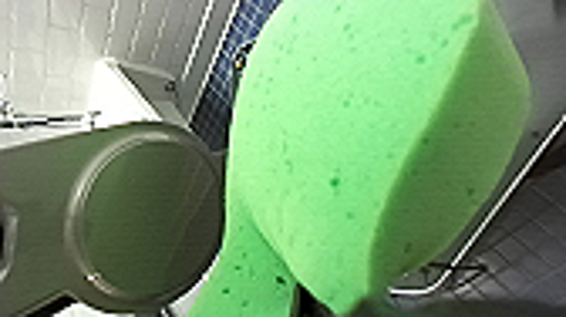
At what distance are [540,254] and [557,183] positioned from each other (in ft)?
0.532

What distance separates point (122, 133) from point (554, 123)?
512 millimetres

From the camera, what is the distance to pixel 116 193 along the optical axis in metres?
0.170

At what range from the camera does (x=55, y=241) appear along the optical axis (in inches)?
6.01

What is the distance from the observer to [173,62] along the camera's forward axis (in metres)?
1.287

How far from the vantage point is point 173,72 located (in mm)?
1319

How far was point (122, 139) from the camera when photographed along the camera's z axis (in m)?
0.177

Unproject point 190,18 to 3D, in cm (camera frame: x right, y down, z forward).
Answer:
(-34.5, -58.2, 119.7)

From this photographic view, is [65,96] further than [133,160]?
Yes

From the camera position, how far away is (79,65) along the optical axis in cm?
103.7

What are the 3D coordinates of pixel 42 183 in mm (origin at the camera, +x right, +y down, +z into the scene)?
(-120, 12, 150)

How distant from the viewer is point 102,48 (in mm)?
1052

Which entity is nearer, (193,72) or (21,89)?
(21,89)

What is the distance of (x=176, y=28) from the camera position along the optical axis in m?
1.188

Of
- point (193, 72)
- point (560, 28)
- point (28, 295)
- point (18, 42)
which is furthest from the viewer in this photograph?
point (193, 72)

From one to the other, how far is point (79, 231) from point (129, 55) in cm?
116.7

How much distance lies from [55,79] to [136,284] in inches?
44.71

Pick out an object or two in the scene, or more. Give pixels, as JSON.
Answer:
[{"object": "sponge", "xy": [372, 143]}]
